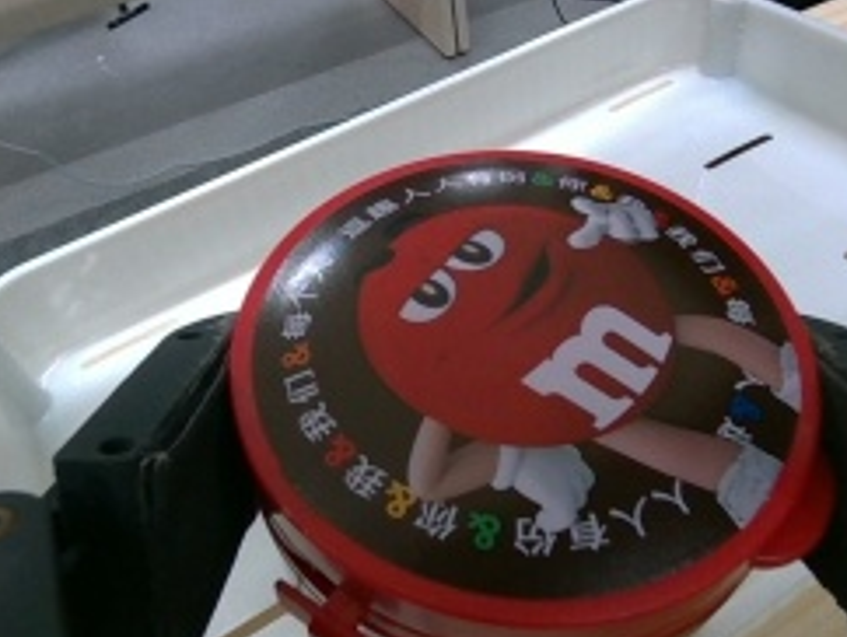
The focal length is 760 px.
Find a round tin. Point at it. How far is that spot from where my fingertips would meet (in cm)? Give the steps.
Where the fingertips would meet: pixel (513, 348), depth ≈ 11.2 cm
Round tin: pixel (523, 358), depth ≈ 8.3 cm
Ahead = object depth - fingertip depth = 8.3 - 11.2 = -2.9 cm
Right of the fingertips ≈ -0.2 cm
Down from the fingertips ≈ -0.1 cm
Straight-line distance = sqrt(ahead^2 + right^2 + down^2) = sqrt((-2.9)^2 + (-0.2)^2 + (-0.1)^2) = 2.9 cm
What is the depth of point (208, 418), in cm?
7.9
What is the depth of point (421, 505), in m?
0.072
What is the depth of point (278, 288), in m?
0.088
